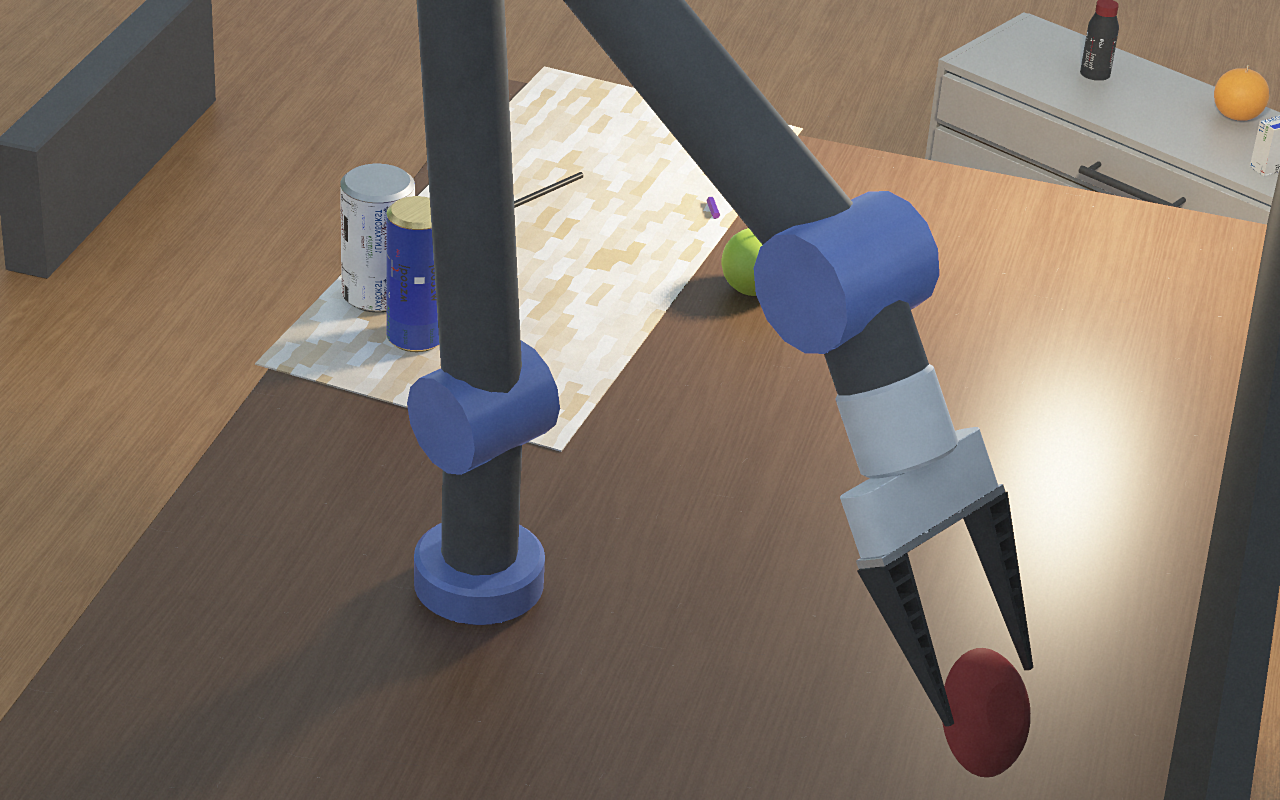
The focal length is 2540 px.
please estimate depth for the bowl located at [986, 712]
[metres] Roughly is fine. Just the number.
1.6
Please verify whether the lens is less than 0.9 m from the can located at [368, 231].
nope
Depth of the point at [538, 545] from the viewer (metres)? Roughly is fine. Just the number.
2.0
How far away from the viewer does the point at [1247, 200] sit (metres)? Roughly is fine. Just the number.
3.3
